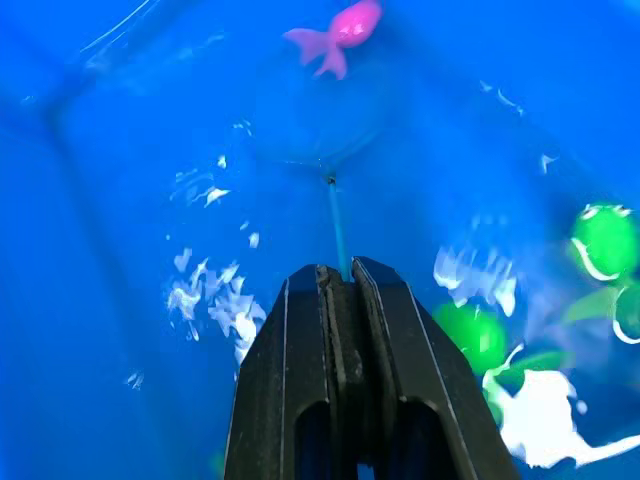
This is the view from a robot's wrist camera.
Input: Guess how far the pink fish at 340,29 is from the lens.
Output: 0.152 meters
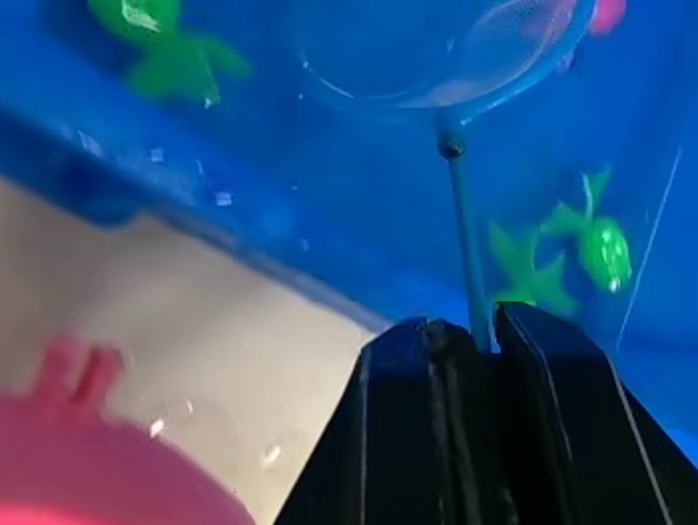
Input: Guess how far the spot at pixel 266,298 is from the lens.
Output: 0.195 meters
